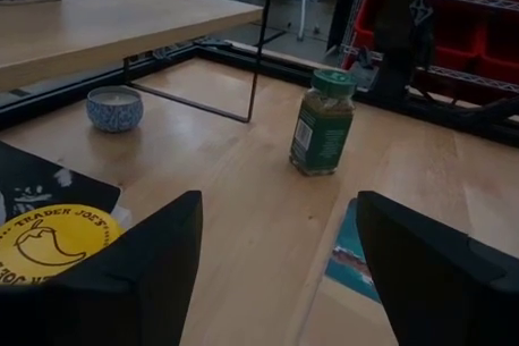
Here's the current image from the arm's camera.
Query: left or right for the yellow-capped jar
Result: left
